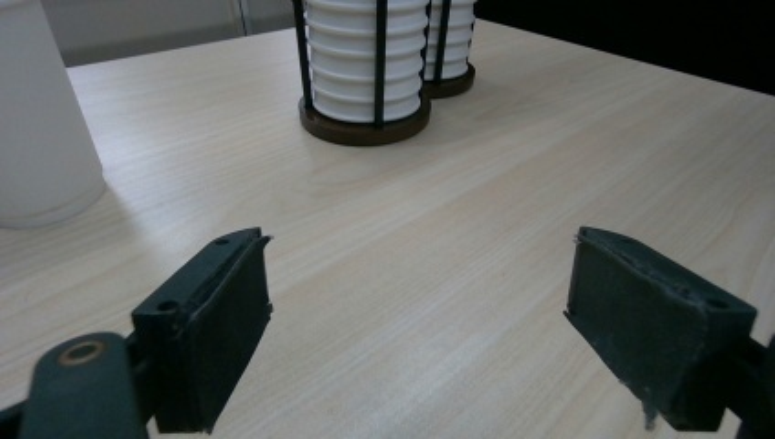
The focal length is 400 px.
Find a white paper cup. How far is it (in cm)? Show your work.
Position in the image: (52, 183)
Edges: (52, 35), (52, 222)
Size in the image = 222 − 35 = 187 px
True size ≈ 9.8 cm
Depth = focal length × true size ÷ size in the image = 400 × 9.8 ÷ 187 = 21.0 cm
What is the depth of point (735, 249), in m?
0.21
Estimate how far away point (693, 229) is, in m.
0.23
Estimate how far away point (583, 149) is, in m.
0.30
